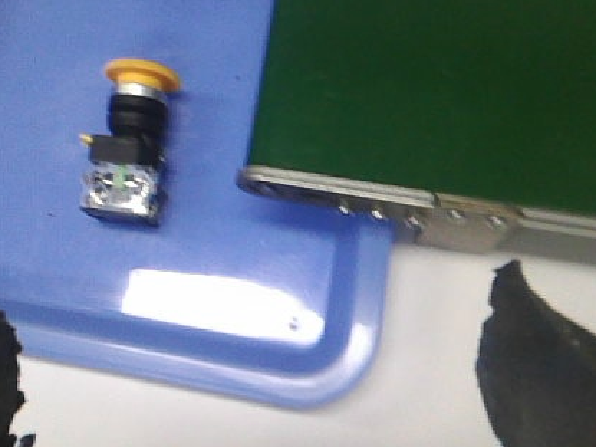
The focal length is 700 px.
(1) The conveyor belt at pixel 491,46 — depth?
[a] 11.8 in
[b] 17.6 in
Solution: a
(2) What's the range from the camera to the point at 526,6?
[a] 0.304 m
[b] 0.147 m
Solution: a
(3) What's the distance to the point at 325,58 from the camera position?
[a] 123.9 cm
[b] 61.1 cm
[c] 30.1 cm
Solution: c
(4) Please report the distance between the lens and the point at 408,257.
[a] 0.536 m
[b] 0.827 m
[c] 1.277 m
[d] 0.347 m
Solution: d
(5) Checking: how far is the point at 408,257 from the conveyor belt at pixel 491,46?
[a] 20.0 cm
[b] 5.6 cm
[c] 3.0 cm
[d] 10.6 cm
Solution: d
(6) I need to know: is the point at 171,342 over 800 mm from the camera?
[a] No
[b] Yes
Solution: a
